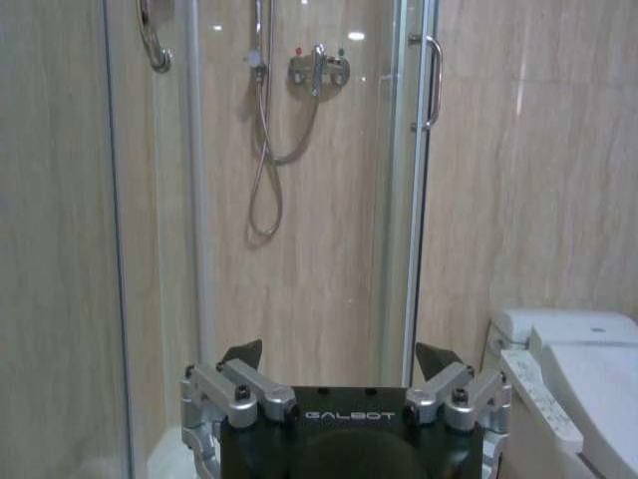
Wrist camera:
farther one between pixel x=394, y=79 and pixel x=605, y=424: Pixel x=394, y=79
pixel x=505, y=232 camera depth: 117.2 centimetres
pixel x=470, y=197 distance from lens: 116.0 centimetres
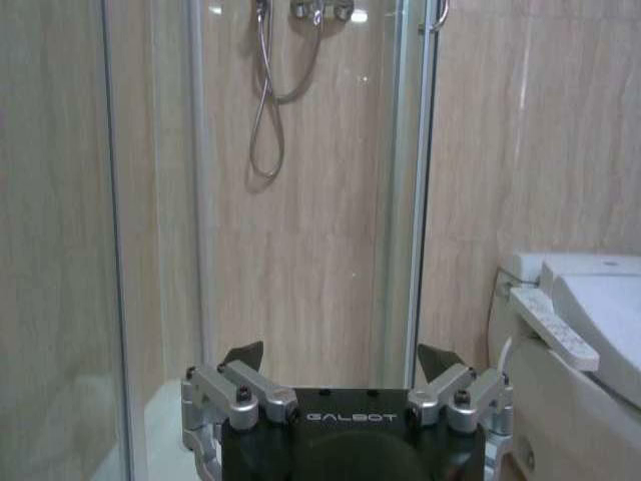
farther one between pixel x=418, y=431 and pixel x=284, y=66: Pixel x=284, y=66
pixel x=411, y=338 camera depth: 78.1 centimetres
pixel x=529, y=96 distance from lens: 112.2 centimetres
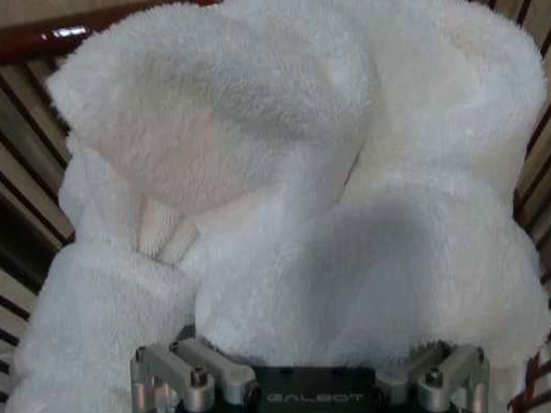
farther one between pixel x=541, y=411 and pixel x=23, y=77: Pixel x=541, y=411
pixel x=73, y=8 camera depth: 22.9 centimetres
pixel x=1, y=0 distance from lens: 22.3 centimetres
